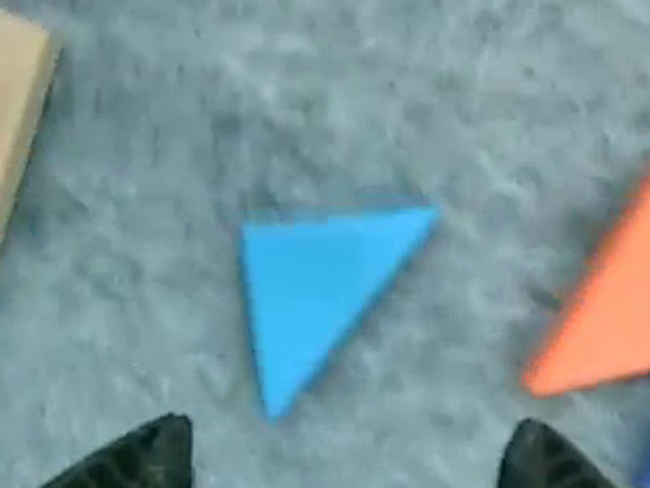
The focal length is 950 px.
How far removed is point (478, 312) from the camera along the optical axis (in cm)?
16.8

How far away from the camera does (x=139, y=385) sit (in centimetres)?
17.0

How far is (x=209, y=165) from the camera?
0.168 metres

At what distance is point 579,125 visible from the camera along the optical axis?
0.167 meters

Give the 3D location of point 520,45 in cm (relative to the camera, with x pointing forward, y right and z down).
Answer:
(16.6, 3.3, -3.4)

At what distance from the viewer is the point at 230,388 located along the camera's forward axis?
0.556ft

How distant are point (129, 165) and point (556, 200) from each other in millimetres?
75

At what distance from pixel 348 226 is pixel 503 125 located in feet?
0.107

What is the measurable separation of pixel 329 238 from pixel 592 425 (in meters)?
0.057

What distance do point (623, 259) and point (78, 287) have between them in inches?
3.69

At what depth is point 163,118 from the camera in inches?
6.60

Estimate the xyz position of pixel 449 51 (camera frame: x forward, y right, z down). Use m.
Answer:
(0.166, 0.021, -0.033)

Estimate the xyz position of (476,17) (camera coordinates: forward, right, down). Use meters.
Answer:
(0.166, 0.026, -0.039)

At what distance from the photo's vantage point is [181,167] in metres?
0.168

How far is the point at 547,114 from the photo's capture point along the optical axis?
0.547 ft

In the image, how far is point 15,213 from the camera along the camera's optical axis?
16.9 centimetres
